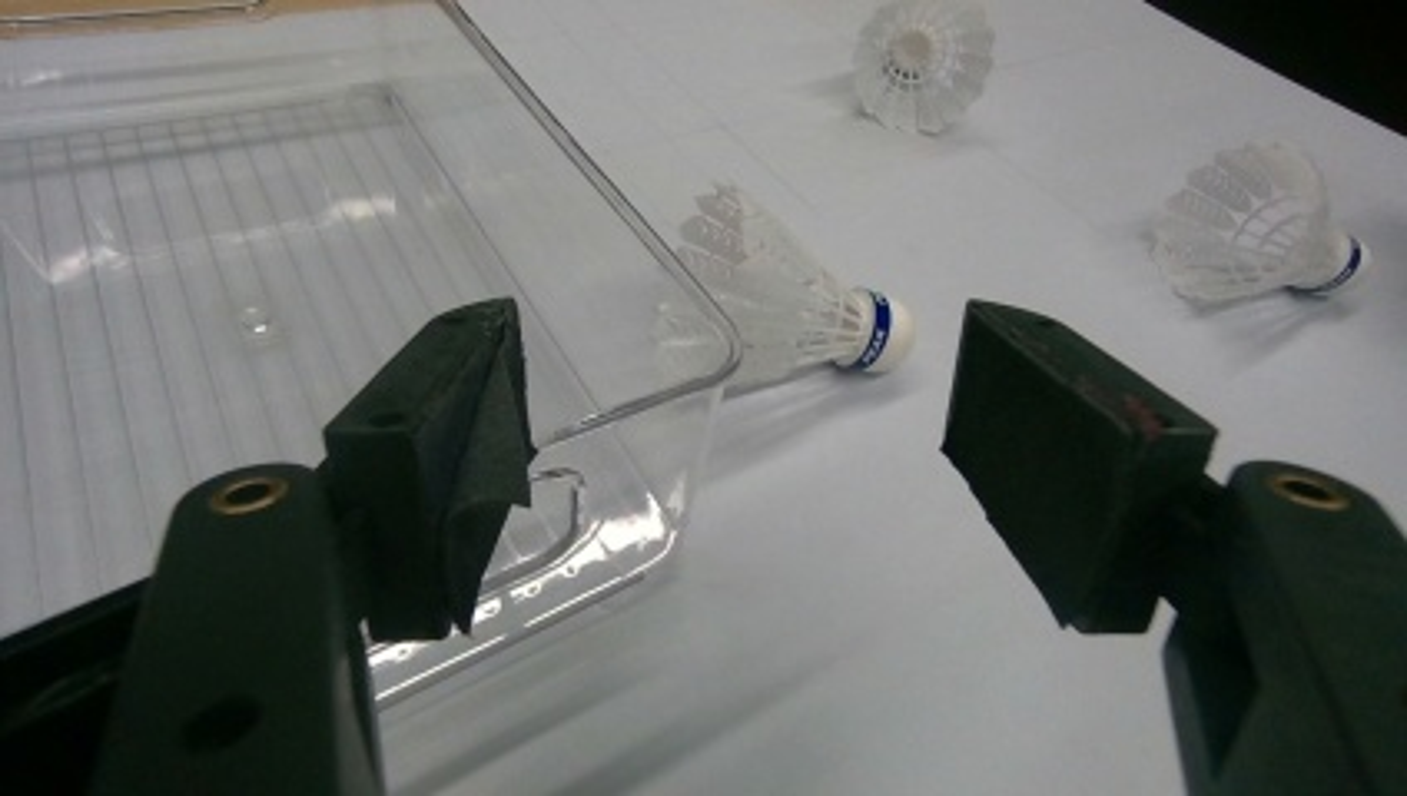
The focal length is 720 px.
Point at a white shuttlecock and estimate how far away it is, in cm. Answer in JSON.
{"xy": [1249, 237], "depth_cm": 30.9}
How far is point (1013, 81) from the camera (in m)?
0.408
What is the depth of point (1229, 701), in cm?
6.5
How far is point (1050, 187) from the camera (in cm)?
33.9
